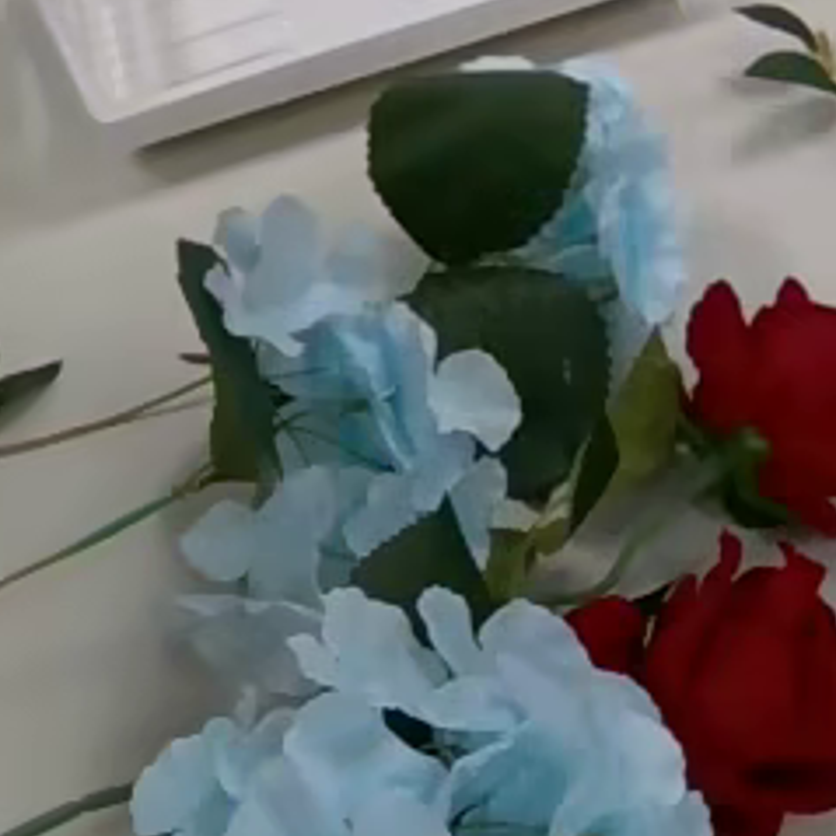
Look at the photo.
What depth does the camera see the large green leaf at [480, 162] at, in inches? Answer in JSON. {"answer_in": 19.0}
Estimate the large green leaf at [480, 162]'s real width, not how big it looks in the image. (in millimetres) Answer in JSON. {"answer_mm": 73}
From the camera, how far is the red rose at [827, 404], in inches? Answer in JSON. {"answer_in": 17.2}
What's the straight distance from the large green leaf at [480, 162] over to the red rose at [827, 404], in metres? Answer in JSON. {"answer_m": 0.145}
